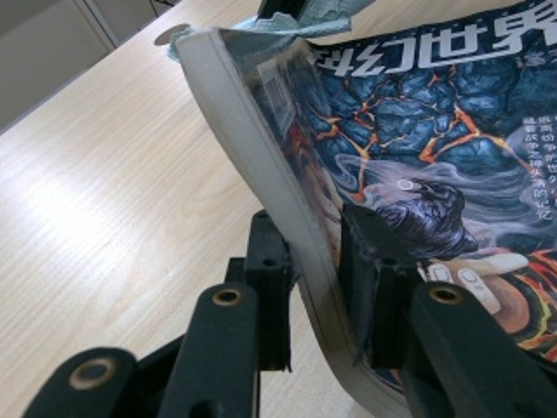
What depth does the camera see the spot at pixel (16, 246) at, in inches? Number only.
11.1

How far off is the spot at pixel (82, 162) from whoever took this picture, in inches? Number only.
13.0

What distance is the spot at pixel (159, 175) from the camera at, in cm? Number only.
28.0

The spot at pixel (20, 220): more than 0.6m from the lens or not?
No.

